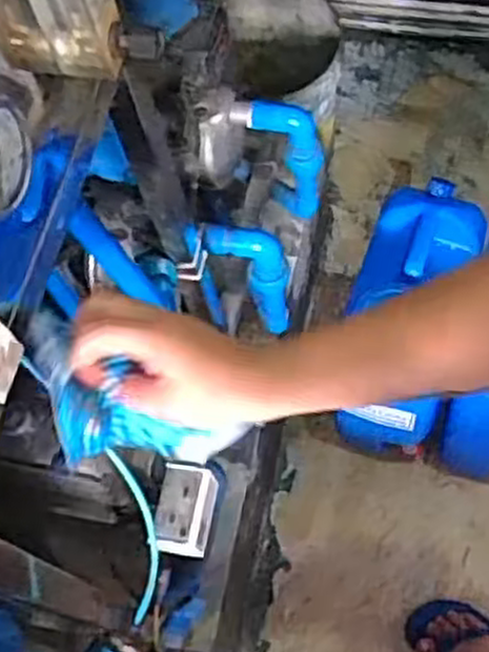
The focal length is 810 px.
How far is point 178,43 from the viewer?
0.948m

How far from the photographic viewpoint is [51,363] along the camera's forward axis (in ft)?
1.597

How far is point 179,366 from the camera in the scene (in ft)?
1.603

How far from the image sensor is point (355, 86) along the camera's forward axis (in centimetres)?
169.1

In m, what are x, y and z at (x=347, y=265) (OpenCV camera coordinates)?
(0.197, -0.114, 1.497)

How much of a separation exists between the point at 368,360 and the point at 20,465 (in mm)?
597

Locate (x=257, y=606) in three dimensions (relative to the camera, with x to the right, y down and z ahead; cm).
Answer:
(2.6, 44.7, 131.0)

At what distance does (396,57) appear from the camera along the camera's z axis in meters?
1.699

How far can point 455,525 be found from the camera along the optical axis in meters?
1.304

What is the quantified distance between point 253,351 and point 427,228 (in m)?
0.684

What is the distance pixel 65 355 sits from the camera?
1.600 ft

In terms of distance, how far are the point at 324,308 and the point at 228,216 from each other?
0.252 meters

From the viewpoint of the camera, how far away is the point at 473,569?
1279 millimetres

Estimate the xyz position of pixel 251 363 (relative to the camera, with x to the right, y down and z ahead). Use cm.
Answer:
(0.6, 2.2, 49.2)

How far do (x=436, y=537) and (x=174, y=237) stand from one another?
0.743 meters

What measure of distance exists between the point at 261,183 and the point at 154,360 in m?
0.788

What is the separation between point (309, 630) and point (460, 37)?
1228 mm

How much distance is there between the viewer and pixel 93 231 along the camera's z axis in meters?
0.705
